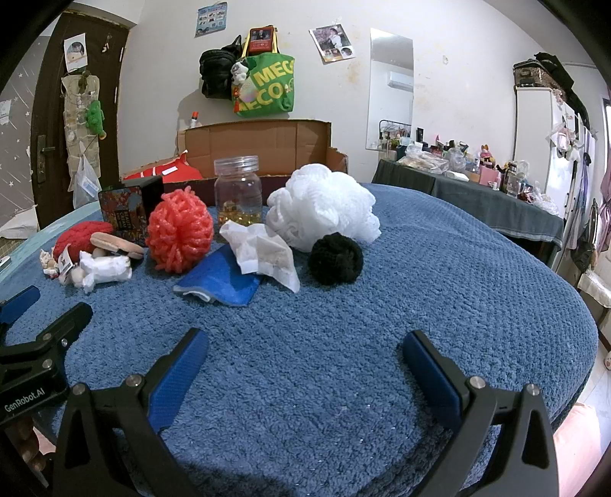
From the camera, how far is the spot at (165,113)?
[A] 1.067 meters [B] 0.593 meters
[A] 1.067 meters
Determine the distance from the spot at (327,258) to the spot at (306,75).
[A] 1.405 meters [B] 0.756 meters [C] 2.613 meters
[A] 1.405 meters
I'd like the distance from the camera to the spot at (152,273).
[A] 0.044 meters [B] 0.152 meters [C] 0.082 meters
[B] 0.152 meters
